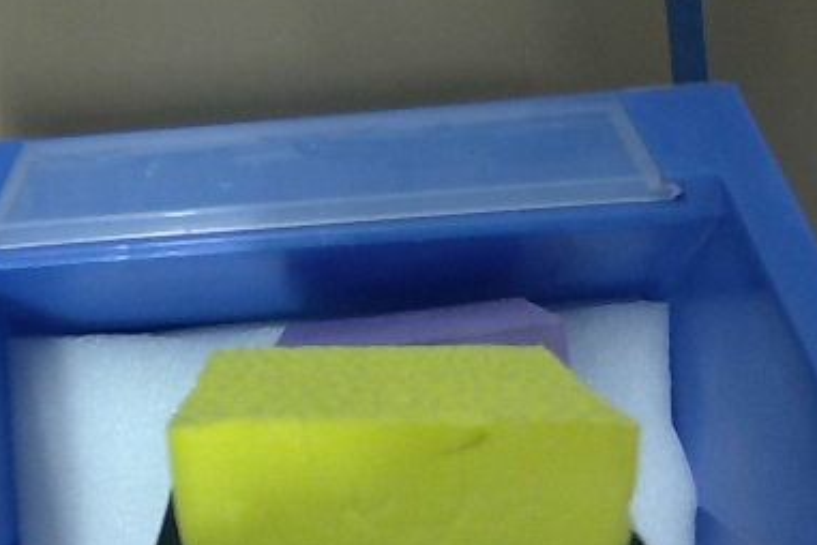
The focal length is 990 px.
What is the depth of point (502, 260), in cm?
22.7
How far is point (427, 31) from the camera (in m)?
0.282
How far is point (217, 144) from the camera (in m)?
0.237
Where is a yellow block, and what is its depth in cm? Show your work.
Pixel: (404, 522)
Edges: (179, 520), (627, 520)
Apparent span = 627 − 179 = 448 px
True span ≈ 5.9 cm
Depth = focal length × true span ÷ apparent span = 990 × 5.9 ÷ 448 = 13.0 cm
